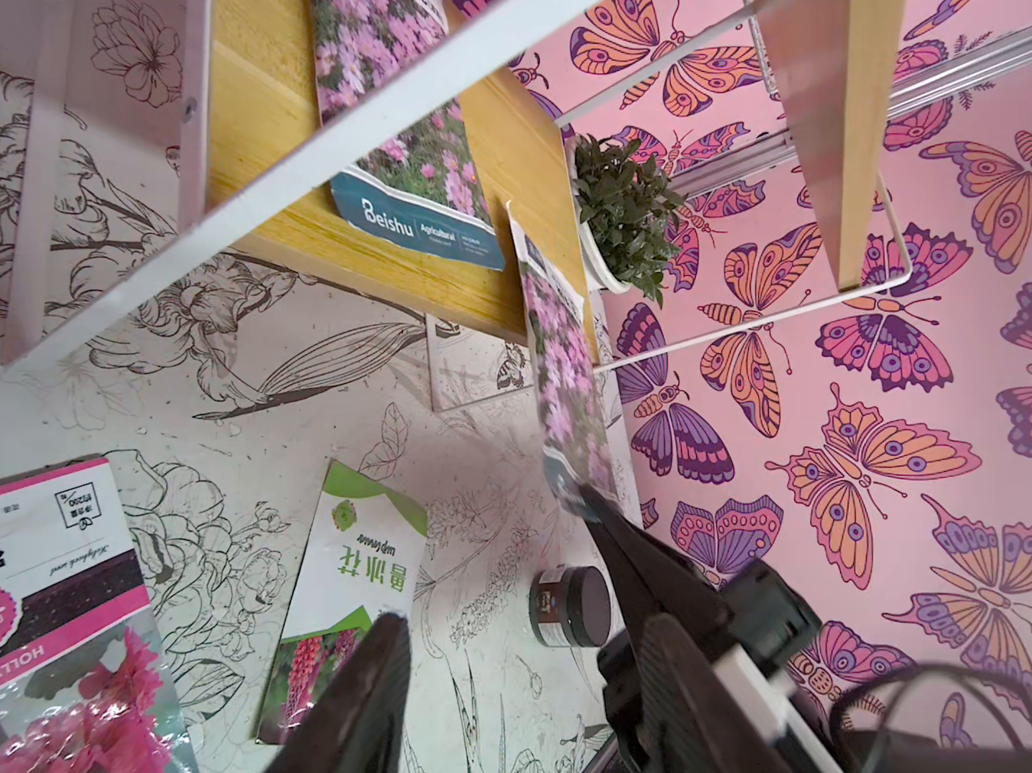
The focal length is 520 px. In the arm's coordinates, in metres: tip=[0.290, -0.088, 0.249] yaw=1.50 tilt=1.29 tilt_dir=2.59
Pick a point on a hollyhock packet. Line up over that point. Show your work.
Hollyhock packet: pixel (2, 703)
Going straight down, the gripper lands at: (22, 669)
Gap right in the image ≈ -0.001 m
Gap up in the image ≈ -0.011 m
Image right, in the arm's axes = (cos(yaw), sin(yaw)) = (cos(1.50), sin(1.50)) = (0.071, 0.997)
Image up, in the arm's axes = (-sin(yaw), cos(yaw)) = (-0.997, 0.071)
Move = gap right × image right + gap up × image up = -0.001 × (0.071, 0.997) + (-0.011) × (-0.997, 0.071) = (0.011, -0.002) m
New position = tip + move = (0.290, -0.088) + (0.011, -0.002) = (0.301, -0.090) m
Distance to move = √(0.011² + (-0.002)²) = 0.011 m
Lined up to begin with (within 0.02 m)? 0.011 < 0.02, so yes
